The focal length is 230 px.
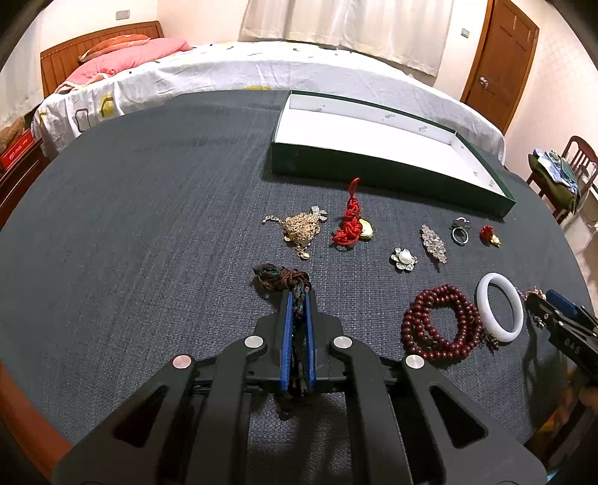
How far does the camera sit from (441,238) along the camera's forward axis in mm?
189

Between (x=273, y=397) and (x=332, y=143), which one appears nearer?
(x=273, y=397)

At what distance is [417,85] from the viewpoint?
46.6 centimetres

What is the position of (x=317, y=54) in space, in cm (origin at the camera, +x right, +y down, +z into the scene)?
(7.6, -76.4, 71.1)

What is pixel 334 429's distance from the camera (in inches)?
3.58

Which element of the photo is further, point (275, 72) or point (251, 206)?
point (275, 72)

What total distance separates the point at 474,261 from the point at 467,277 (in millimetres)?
28

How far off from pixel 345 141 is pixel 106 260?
296 mm

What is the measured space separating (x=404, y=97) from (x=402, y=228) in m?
0.520

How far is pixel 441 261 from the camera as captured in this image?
0.163 meters

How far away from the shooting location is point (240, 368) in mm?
63

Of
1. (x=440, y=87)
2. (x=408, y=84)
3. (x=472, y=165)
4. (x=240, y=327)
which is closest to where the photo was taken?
(x=240, y=327)

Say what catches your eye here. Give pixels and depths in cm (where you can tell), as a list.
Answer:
- ring [461,231]
- crystal brooch [434,243]: 17.5 cm
- small red charm [490,236]: 19.1 cm
- gold chain [299,228]
- white bangle [501,306]
- dark braided cord necklace [279,278]

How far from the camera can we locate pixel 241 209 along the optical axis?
18.2cm

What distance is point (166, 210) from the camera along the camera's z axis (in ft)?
0.566

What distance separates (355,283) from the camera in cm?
15.1

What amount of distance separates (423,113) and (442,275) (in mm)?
567

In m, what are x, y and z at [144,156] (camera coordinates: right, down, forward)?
(-0.191, -0.104, 0.222)
